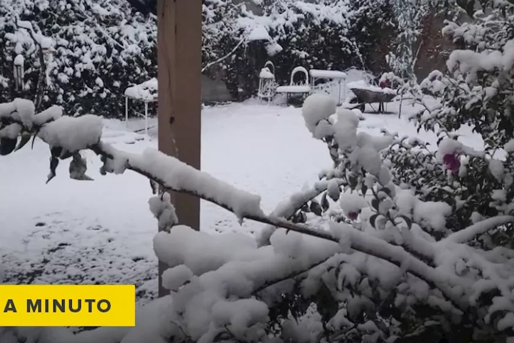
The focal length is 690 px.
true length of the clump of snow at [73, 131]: 0.16 meters
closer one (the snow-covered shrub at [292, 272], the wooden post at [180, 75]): the snow-covered shrub
